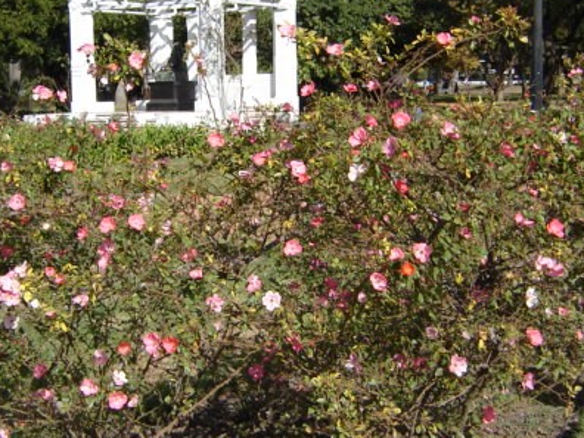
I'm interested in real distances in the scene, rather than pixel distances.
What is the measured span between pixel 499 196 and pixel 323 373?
2.96ft

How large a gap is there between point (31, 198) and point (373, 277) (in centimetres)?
142

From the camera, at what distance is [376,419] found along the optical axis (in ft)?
11.2

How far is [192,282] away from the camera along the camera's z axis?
12.1 feet

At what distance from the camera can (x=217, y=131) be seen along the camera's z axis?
4.07m

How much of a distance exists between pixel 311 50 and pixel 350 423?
182 centimetres

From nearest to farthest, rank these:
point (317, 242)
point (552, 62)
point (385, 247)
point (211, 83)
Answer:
1. point (385, 247)
2. point (317, 242)
3. point (211, 83)
4. point (552, 62)

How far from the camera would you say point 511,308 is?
11.6ft

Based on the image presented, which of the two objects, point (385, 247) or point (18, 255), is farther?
point (18, 255)

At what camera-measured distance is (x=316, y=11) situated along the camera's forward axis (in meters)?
29.0

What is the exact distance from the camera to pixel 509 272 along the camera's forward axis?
3459 mm

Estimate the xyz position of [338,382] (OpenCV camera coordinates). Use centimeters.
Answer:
(16, 57, 331)

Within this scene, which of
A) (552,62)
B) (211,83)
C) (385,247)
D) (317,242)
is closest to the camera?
(385,247)

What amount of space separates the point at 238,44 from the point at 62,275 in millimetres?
18657

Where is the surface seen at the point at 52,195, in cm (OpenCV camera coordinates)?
(-97, -10, 379)

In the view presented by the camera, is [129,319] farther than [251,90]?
No

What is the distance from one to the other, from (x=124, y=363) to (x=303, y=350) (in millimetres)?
687

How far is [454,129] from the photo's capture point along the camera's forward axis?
138 inches

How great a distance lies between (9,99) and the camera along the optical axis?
2698 centimetres

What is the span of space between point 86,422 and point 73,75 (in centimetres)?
1746

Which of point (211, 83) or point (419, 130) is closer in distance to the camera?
point (419, 130)

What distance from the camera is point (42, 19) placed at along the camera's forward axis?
2392 cm

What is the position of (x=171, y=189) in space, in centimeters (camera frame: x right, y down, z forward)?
(-53, -13, 418)
